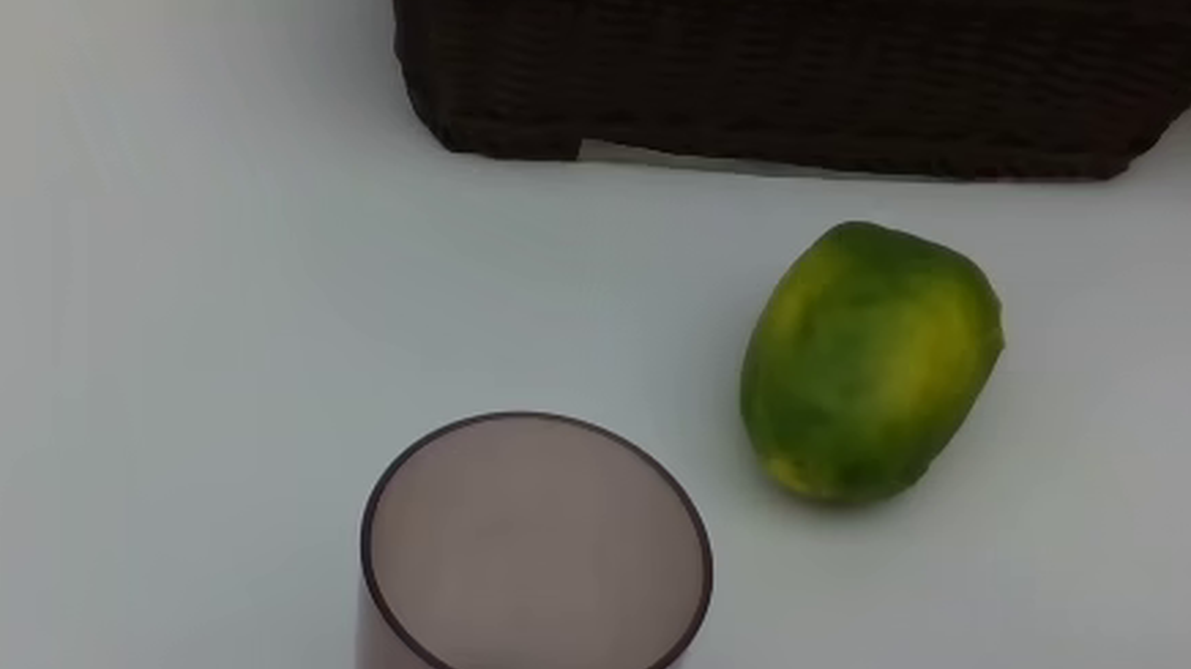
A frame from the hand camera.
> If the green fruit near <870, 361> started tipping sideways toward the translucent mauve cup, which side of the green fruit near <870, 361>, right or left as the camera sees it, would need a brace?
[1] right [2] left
2
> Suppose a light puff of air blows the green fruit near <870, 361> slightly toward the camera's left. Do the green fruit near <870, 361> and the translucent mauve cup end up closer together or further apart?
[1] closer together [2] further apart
1
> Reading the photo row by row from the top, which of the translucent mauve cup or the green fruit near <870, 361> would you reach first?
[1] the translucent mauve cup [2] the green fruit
2
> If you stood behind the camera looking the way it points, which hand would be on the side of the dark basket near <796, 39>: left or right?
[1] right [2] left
1
